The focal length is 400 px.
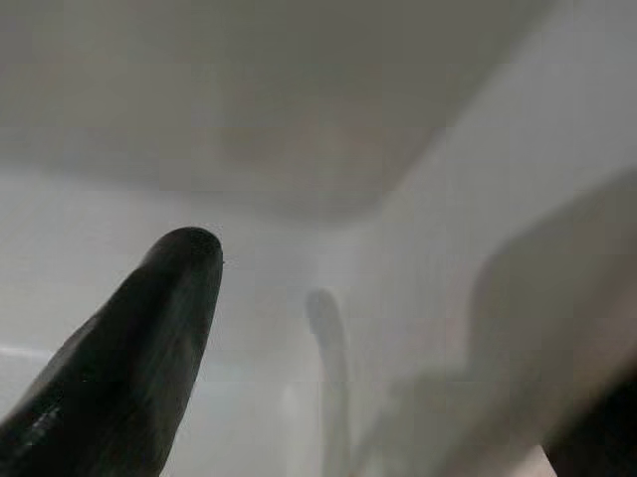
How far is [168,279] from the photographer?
76mm

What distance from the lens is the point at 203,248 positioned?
9.0 centimetres

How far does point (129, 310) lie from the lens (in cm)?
6.7

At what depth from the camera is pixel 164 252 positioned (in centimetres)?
8.3
